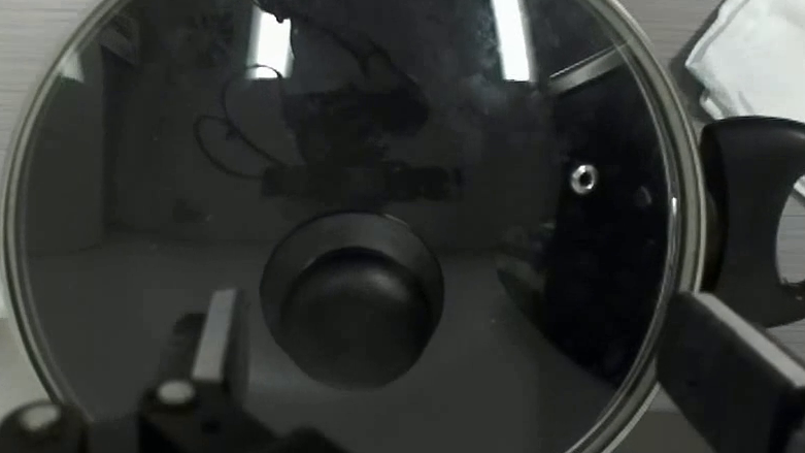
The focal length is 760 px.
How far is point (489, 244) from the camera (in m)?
0.248
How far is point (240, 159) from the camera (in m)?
0.252
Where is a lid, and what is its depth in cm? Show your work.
Location: (356, 129)
Edges: (31, 108), (696, 258)
Size in the image = sqrt((696 - 31)^2 + (258 - 108)^2) = 682 px
Physical size ≈ 22.8 cm
Distance from the camera = focal length * physical size / size in the image = 760 * 22.8 / 682 = 25.4 cm
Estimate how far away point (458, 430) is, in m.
0.264
